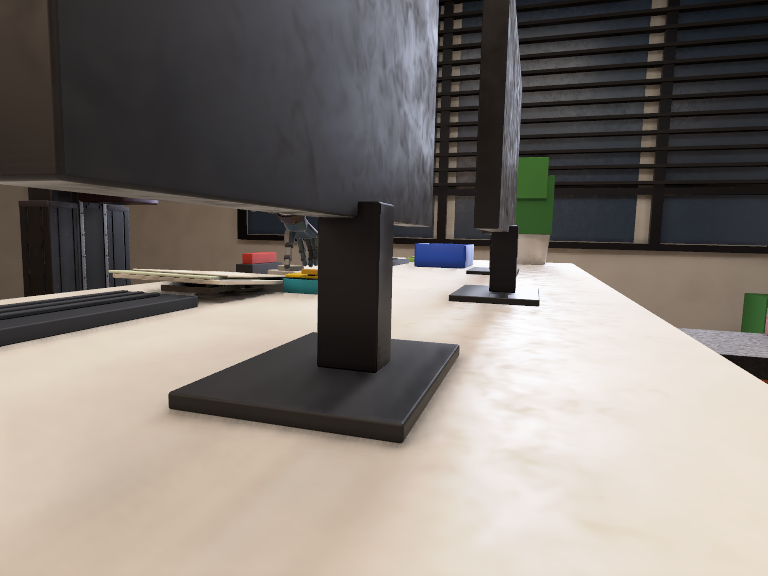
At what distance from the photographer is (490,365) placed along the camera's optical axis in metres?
0.450

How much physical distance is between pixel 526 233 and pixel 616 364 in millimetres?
1825

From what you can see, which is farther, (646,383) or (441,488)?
(646,383)

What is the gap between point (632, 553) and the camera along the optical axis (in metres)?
0.183

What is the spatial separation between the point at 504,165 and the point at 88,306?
0.598 meters

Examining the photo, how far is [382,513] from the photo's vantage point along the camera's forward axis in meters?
0.206

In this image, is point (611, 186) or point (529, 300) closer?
point (529, 300)

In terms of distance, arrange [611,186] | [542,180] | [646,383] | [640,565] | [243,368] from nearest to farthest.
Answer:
[640,565] → [243,368] → [646,383] → [542,180] → [611,186]

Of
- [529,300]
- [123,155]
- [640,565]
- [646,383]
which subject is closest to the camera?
[123,155]

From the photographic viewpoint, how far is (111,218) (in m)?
1.451

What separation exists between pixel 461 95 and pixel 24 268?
3.313 meters

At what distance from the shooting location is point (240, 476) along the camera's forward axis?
234 mm

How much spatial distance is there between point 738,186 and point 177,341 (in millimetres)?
3975

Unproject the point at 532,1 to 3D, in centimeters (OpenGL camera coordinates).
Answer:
(110.8, 213.8, -363.5)

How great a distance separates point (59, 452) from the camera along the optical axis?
0.255 m

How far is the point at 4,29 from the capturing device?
0.136m

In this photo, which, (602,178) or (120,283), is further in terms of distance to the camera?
(602,178)

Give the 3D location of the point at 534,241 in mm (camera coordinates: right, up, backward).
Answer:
(687, 212, -2223)

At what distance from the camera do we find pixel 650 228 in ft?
11.527

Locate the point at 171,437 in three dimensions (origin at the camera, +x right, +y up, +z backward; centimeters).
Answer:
(-12.1, -8.5, -27.7)

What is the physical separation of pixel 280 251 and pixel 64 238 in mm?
3160

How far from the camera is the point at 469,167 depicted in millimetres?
3825

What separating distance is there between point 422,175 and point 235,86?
371 millimetres
